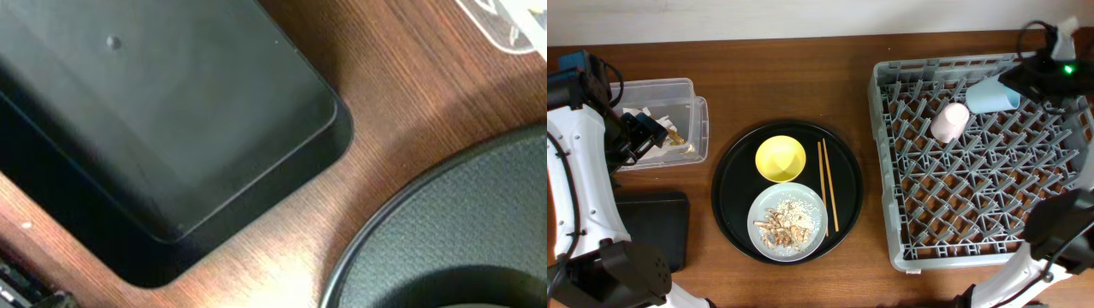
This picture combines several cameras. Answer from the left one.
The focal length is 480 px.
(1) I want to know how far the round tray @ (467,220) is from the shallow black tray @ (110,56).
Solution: 256 millimeters
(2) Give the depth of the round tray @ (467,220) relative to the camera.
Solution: 317 millimeters
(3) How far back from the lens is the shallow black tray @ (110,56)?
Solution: 311 millimeters
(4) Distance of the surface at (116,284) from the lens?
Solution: 380 millimeters
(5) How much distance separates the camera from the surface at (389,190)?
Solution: 320 millimeters
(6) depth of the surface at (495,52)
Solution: 277 millimeters
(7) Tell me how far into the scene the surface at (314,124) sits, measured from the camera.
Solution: 309 millimeters
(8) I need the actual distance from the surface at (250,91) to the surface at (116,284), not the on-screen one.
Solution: 188 millimeters
